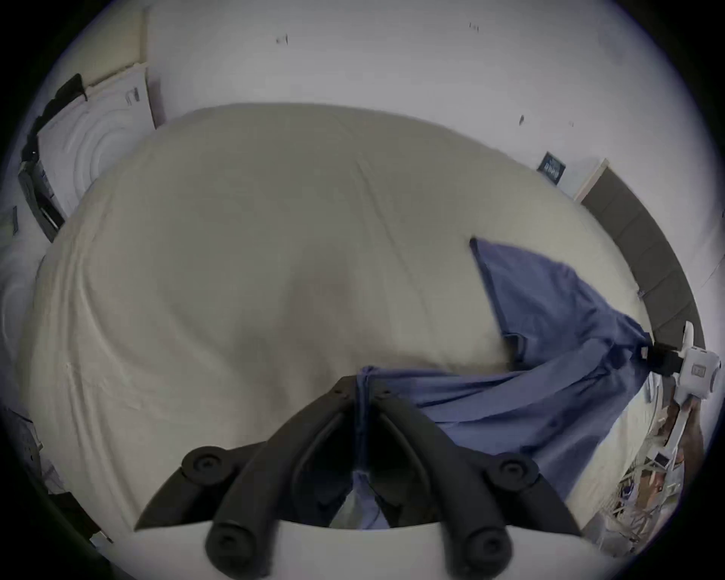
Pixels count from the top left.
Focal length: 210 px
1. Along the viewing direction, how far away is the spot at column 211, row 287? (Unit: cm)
The z-distance from the camera to the spot at column 211, row 287 is 15 cm.
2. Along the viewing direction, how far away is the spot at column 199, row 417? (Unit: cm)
The z-distance from the camera to the spot at column 199, row 417 is 10 cm.
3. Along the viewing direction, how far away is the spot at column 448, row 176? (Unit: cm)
The z-distance from the camera to the spot at column 448, row 176 is 32 cm.
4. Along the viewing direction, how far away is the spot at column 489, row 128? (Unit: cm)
The z-distance from the camera to the spot at column 489, row 128 is 61 cm.
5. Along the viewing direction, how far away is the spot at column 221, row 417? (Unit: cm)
The z-distance from the camera to the spot at column 221, row 417 is 11 cm.
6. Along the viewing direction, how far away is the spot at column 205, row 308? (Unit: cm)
The z-distance from the camera to the spot at column 205, row 308 is 14 cm.
